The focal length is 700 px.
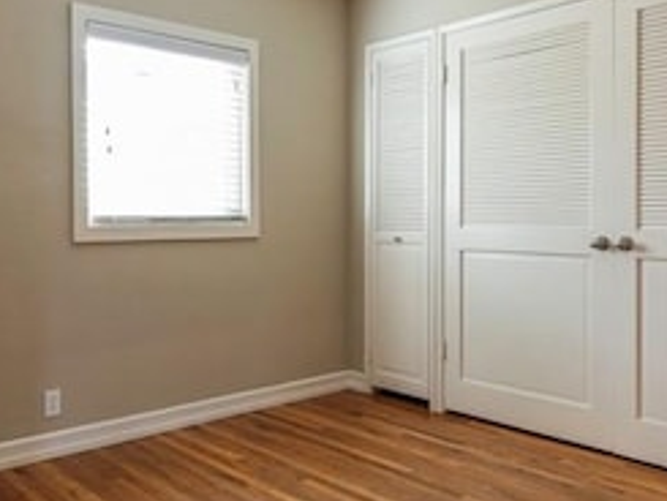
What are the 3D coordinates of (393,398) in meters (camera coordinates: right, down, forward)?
(0.35, 0.88, 4.26)

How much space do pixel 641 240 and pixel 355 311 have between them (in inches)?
72.8

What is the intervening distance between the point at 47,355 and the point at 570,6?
9.51 ft

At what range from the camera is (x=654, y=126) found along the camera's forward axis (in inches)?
120

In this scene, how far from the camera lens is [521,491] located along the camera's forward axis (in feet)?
9.32

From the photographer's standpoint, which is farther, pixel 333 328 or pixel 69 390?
pixel 333 328

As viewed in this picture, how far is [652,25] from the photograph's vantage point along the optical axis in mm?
3035

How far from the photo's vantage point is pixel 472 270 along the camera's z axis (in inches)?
149

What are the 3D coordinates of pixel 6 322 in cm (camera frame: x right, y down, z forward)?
(-144, 31, 301)

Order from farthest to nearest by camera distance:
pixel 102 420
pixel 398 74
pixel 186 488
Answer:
1. pixel 398 74
2. pixel 102 420
3. pixel 186 488

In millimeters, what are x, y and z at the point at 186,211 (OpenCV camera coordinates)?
(-785, -215, 3654)

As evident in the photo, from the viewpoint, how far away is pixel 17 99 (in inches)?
118

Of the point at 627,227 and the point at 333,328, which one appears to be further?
the point at 333,328

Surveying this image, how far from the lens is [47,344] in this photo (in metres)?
3.14

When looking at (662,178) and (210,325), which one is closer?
(662,178)

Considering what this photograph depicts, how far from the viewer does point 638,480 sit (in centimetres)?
298

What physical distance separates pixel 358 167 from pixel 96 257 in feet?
5.81

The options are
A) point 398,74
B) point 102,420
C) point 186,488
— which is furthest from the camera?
point 398,74

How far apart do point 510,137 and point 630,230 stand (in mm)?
760

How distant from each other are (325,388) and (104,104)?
215 cm

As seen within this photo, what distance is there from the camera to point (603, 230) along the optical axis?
3.24 metres

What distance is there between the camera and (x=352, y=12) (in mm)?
4362

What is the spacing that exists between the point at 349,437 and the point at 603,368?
4.02 feet
